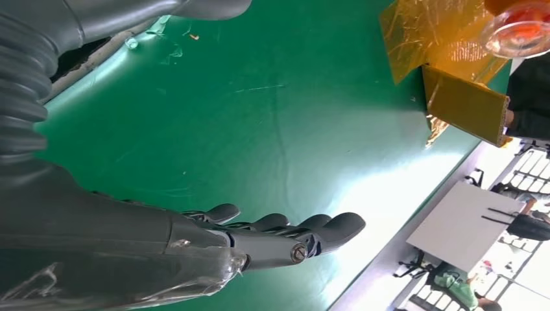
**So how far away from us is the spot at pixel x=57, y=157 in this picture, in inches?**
About 7.3 in.

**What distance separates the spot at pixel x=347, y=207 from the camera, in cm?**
Close to 45.3 cm.

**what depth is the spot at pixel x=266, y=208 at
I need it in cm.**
It's 33.4 cm away.

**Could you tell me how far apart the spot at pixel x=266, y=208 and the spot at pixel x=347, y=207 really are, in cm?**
Somewhere around 17.2 cm.

